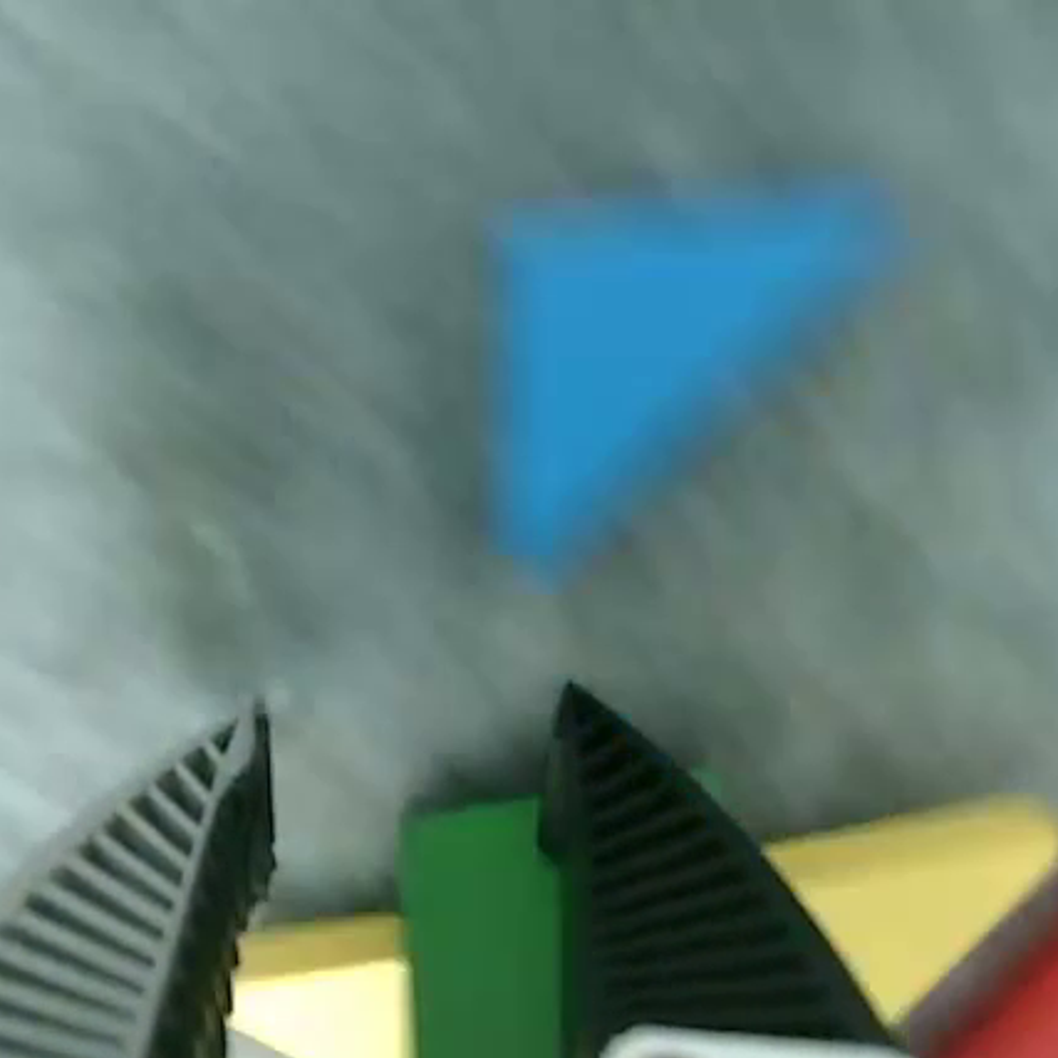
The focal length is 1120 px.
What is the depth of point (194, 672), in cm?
11.8
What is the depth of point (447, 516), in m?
0.113
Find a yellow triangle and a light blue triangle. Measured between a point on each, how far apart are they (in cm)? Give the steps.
Yellow triangle: pixel (908, 890), depth ~ 11.8 cm
Light blue triangle: pixel (645, 310), depth ~ 9.7 cm
Gap in the image plane ~ 6.4 cm
Depth gap = 11.8 - 9.7 = 2.1 cm
Distance = sqrt(gap in the image plane**2 + depth gap**2) = sqrt(6.4**2 + 2.1**2) = 6.7 cm
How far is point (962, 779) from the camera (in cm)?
12.2
